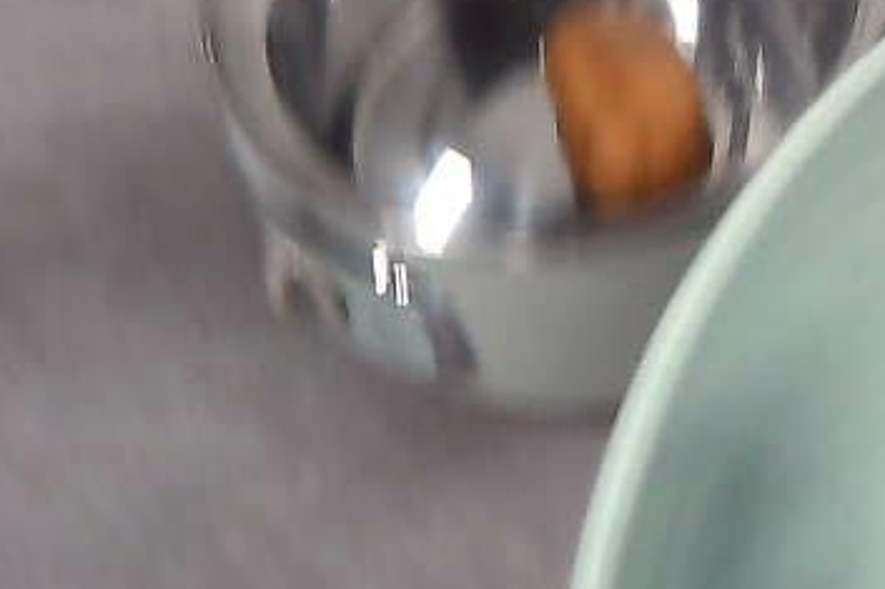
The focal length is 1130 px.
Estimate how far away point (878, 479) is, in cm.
16.0
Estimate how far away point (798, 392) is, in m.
0.147
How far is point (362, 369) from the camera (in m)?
0.465
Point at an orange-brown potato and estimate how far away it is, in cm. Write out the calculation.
Position in the image: (633, 129)
Edges: (557, 117), (696, 82)
Span in the image = √((696 − 557)² + (117 − 82)²) = 143 px
Physical span ≈ 5.1 cm
Distance = focal length × physical span ÷ span in the image = 1130 × 5.1 ÷ 143 = 40.3 cm
